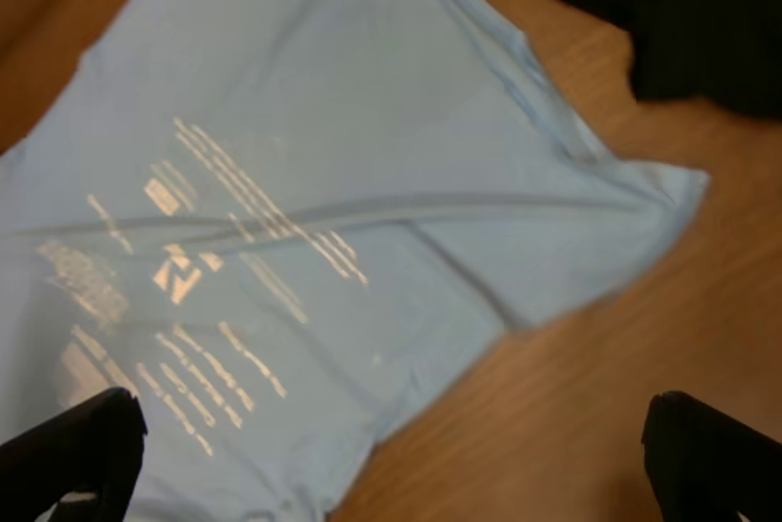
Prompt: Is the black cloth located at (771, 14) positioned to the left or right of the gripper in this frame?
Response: right

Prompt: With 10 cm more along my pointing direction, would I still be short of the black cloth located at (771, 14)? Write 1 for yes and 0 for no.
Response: 1

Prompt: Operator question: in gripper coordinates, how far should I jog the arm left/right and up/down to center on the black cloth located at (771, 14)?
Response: right by 23.2 cm and up by 5.1 cm

